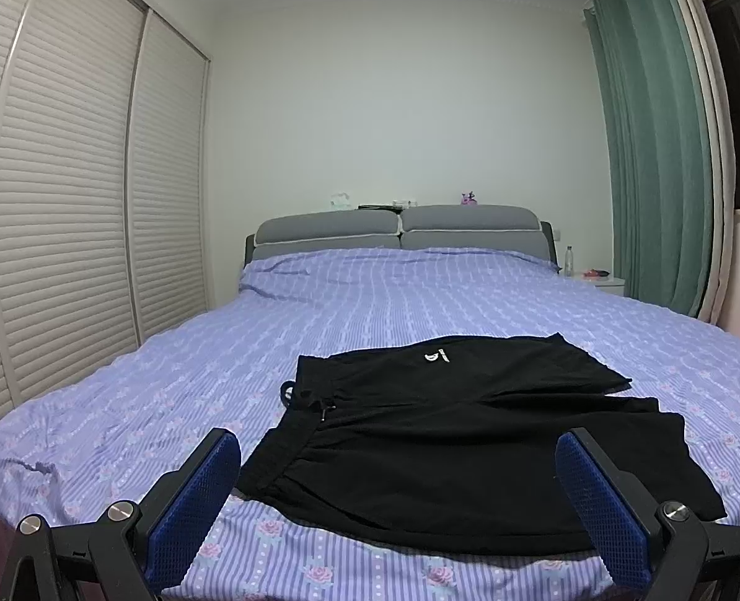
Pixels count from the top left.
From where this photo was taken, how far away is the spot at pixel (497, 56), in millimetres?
About 2229 millimetres
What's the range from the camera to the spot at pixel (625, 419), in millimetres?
About 371 millimetres
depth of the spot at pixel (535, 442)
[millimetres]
About 377 millimetres
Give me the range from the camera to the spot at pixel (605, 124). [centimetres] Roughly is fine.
About 219 centimetres
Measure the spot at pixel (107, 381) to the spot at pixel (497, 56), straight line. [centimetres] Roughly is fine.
About 287 centimetres
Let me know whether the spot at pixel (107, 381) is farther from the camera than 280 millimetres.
Yep
